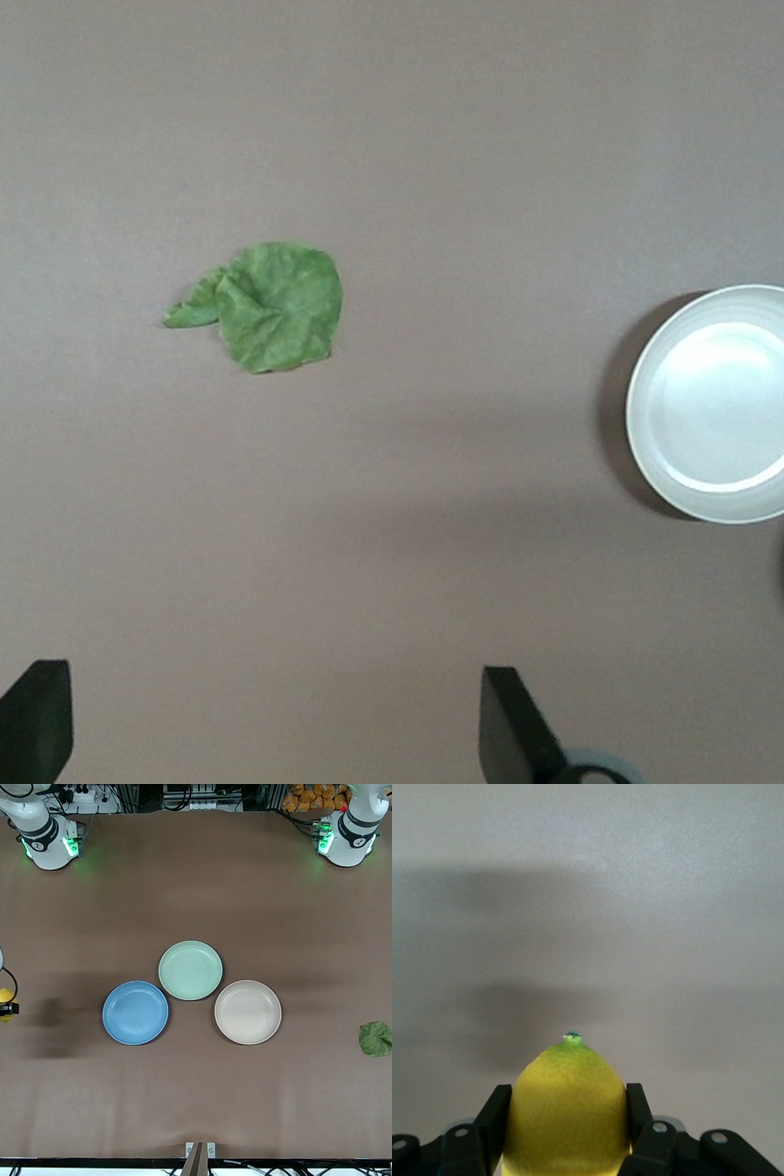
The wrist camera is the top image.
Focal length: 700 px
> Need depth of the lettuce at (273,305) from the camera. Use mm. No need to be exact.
560 millimetres
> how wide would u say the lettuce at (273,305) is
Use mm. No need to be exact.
139 millimetres
